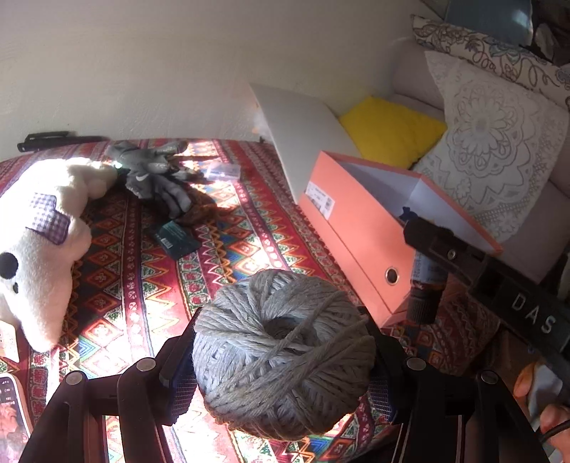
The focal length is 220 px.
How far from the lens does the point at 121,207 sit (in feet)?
1.141

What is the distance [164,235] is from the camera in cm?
31.0

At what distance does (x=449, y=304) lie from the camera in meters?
0.360

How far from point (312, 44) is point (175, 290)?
86.7cm

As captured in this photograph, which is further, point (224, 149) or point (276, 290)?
point (224, 149)

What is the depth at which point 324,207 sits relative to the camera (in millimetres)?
432

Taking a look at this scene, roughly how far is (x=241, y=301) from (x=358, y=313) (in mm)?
49

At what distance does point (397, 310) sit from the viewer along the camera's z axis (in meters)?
0.283

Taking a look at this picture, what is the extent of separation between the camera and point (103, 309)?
0.203m

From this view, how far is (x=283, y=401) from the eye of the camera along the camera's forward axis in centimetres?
6.6

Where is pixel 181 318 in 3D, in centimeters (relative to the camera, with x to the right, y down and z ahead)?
(-10.6, 8.8, 22.9)

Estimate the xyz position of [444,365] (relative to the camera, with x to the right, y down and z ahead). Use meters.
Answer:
(0.244, 0.194, 0.261)

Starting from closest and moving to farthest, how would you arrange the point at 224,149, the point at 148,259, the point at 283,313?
the point at 283,313
the point at 148,259
the point at 224,149

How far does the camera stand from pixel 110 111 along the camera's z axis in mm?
568

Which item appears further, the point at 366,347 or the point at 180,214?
the point at 180,214

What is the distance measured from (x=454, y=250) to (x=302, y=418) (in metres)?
0.094

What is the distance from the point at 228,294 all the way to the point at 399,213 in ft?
1.996

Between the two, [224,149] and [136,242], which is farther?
[224,149]

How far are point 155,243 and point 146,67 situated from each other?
638 mm

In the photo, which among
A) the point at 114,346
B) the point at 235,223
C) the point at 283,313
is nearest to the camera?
the point at 283,313

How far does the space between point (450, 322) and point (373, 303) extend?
0.179m

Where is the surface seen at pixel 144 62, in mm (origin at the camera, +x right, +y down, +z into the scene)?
(-431, -547, 512)

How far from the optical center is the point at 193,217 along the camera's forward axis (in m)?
0.356
